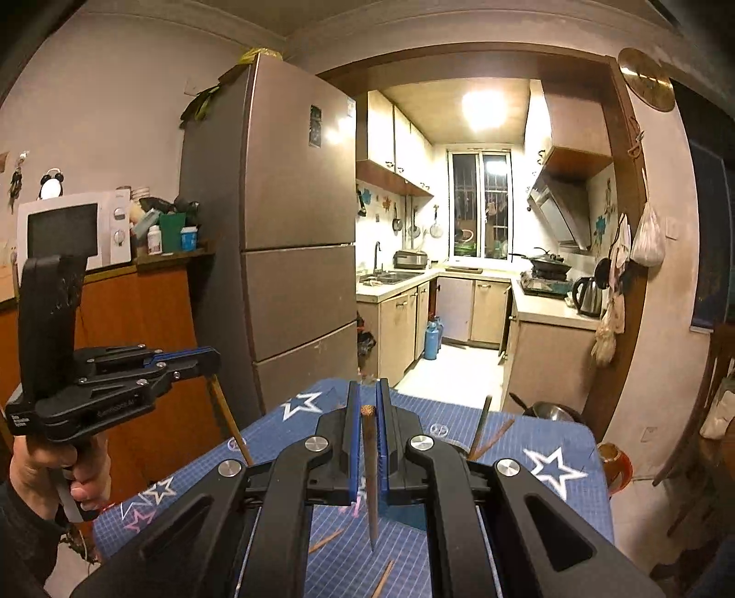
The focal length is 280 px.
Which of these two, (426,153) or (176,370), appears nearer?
(176,370)

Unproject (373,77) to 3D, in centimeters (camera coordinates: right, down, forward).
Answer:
(4.0, -131.9, 118.6)

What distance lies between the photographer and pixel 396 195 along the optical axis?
3.06 metres

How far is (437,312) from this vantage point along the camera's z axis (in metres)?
3.03

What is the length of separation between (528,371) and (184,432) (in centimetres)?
165.8

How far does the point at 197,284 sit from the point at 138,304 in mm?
332

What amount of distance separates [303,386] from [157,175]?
114.2cm

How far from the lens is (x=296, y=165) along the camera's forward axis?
0.85 metres

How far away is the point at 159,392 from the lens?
0.441ft

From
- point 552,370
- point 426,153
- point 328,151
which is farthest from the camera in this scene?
point 426,153

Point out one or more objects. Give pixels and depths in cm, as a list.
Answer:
- tall fridge [294,239]: 91.0 cm

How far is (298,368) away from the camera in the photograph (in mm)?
1004

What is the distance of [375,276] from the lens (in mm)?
2430

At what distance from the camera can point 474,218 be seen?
3.14 metres

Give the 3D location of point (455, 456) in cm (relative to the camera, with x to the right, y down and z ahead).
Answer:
(2.6, 4.2, 7.3)

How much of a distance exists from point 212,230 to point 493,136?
298.5 centimetres

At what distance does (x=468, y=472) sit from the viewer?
0.218ft

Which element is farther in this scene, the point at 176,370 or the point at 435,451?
the point at 176,370
